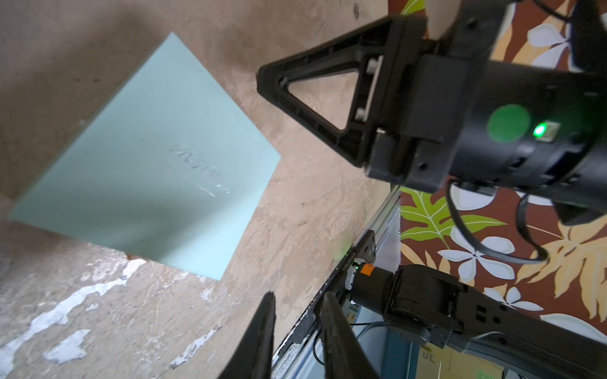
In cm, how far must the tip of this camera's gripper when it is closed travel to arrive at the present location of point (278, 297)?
15.7

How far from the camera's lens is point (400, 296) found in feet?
0.924

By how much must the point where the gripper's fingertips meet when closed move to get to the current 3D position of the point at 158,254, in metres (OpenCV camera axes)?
(-0.071, -0.019, 0.011)

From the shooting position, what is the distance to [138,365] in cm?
13.6

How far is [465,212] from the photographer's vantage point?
49.5 centimetres

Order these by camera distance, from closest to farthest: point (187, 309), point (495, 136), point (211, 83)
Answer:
point (495, 136)
point (211, 83)
point (187, 309)

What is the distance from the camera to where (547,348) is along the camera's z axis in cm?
21.1

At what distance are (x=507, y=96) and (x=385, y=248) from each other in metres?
0.475

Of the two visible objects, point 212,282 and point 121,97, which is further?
point 212,282

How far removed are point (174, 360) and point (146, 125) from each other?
0.157 metres

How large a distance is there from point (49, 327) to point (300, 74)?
0.177 meters

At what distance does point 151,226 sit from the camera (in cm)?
10.1

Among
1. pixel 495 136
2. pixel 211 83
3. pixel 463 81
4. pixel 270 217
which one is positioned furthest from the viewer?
pixel 270 217

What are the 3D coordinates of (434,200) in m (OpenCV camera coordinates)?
(0.333, 0.032, 0.528)

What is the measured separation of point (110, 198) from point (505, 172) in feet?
0.586

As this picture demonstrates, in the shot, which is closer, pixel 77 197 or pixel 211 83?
pixel 77 197

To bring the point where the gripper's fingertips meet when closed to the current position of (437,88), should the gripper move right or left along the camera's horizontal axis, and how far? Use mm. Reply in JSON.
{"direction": "right", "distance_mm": 49}

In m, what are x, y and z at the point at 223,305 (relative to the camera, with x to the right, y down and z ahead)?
(-0.066, 0.095, 0.181)

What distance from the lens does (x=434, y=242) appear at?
570 mm

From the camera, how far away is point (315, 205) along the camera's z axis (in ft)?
0.896

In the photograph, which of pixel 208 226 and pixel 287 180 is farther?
pixel 287 180

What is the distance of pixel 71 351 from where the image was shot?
0.365ft

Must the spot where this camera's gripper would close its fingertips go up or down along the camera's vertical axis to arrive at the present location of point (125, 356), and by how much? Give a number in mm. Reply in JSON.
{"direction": "down", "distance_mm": 47}

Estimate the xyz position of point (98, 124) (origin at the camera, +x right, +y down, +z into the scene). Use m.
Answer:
(-0.080, -0.023, 0.084)

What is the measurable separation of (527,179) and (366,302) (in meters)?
0.286

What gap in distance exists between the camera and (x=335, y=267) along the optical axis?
337mm

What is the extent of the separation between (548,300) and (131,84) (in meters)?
0.770
